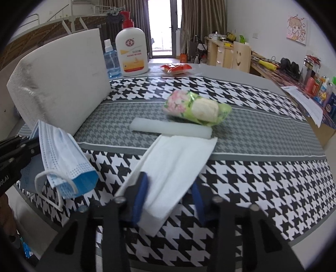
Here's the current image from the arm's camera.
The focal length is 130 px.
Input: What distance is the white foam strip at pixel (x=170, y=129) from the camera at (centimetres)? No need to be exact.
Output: roughly 16 cm
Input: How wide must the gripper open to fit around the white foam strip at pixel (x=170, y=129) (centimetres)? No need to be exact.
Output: roughly 2 cm
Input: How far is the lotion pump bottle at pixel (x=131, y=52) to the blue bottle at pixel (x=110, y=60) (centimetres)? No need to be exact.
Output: roughly 8 cm
